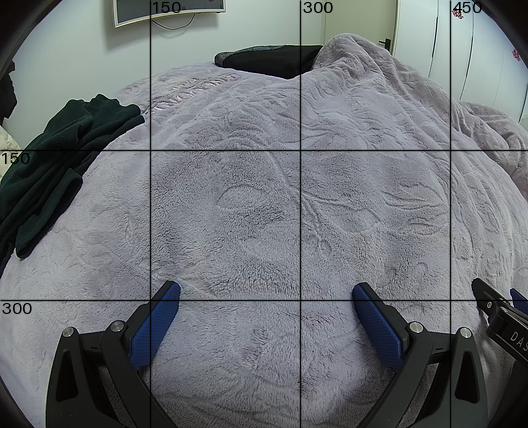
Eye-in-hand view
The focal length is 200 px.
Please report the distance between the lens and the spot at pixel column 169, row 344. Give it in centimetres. about 6.8cm
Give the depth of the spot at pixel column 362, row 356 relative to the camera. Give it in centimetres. about 6.4cm
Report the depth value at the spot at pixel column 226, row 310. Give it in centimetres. about 8.0cm
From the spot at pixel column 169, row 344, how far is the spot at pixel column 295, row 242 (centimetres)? about 7.3cm
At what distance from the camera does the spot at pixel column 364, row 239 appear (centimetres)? about 8.8cm
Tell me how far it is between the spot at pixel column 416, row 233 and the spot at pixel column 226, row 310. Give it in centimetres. about 10.2cm
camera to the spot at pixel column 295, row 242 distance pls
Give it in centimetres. about 9.1cm
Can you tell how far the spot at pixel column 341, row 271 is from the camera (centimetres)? about 8.4cm
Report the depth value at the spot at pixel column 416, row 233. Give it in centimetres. about 8.2cm
